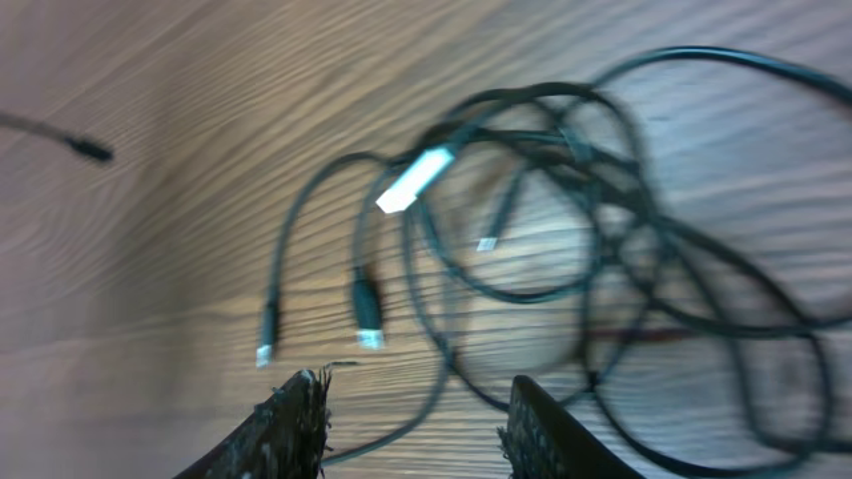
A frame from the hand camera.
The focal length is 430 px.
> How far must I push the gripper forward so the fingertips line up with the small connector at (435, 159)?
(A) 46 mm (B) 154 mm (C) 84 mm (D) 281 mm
C
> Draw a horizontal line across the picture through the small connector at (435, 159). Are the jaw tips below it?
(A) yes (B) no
A
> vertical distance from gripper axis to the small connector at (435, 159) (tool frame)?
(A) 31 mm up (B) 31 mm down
A
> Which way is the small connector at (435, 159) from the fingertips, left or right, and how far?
5 mm right
